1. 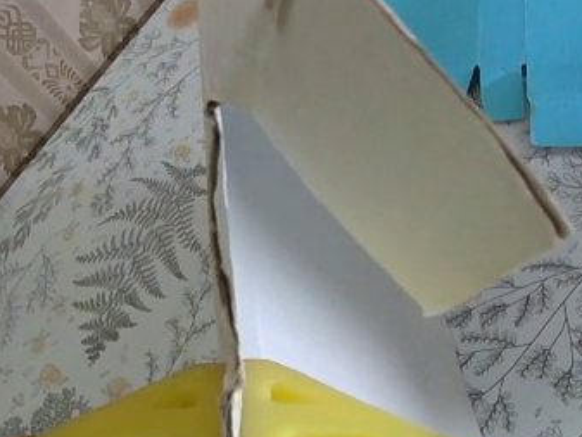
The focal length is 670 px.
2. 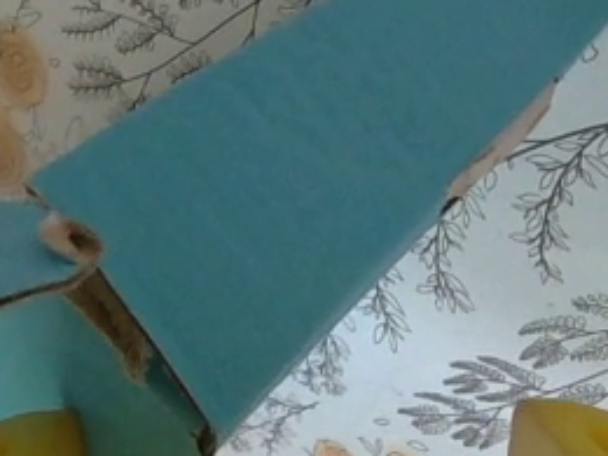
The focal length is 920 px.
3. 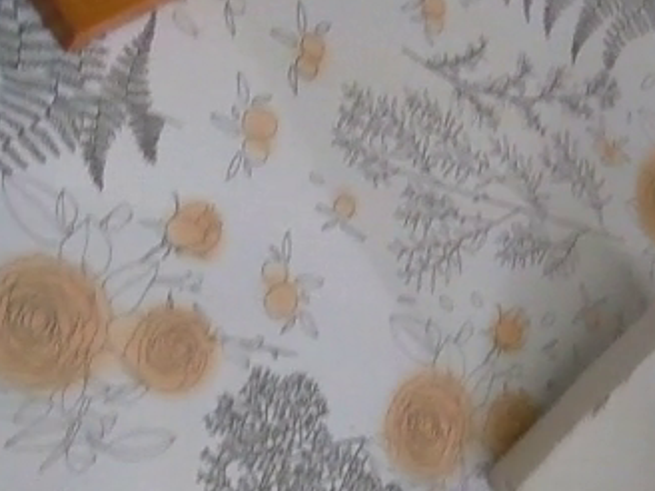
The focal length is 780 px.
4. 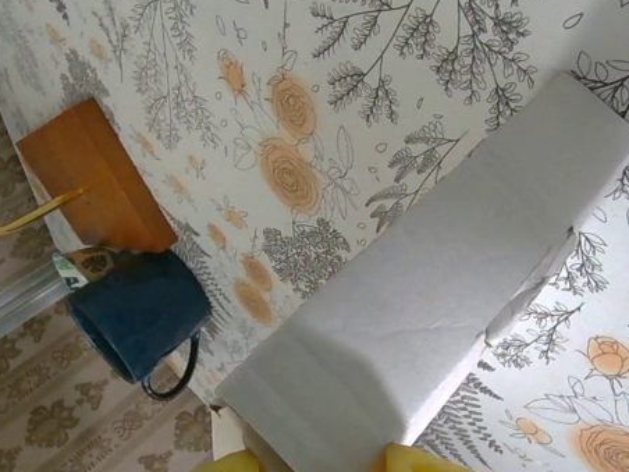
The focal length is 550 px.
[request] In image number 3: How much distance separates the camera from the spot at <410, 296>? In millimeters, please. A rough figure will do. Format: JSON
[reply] {"estimate_mm": 295}
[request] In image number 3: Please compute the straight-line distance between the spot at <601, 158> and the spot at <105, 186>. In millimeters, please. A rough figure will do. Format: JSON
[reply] {"estimate_mm": 226}
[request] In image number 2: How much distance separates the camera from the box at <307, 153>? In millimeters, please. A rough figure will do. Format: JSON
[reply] {"estimate_mm": 105}
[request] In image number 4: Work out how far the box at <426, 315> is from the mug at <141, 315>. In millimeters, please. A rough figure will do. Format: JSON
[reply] {"estimate_mm": 357}
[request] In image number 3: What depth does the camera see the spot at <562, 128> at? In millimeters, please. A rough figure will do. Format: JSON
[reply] {"estimate_mm": 345}
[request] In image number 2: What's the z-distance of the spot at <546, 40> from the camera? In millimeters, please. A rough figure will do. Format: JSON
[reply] {"estimate_mm": 142}
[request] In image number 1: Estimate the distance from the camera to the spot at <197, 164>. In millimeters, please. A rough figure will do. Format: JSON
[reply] {"estimate_mm": 494}
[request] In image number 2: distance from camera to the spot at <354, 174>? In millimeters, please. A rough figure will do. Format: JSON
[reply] {"estimate_mm": 108}
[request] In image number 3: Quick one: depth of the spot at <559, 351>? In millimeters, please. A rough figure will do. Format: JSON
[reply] {"estimate_mm": 332}
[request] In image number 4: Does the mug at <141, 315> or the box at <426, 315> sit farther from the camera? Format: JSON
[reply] {"estimate": "mug"}
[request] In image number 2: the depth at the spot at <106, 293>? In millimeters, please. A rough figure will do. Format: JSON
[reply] {"estimate_mm": 86}
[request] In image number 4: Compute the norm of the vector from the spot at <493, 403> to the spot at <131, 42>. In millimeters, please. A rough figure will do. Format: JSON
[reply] {"estimate_mm": 272}
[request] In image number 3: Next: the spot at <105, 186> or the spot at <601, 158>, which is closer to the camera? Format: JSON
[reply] {"estimate": "spot at <105, 186>"}
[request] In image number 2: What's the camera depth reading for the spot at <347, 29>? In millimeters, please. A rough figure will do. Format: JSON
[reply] {"estimate_mm": 116}
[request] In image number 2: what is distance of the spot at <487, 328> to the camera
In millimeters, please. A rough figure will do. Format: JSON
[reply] {"estimate_mm": 233}
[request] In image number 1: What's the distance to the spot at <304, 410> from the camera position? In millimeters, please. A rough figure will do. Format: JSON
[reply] {"estimate_mm": 79}
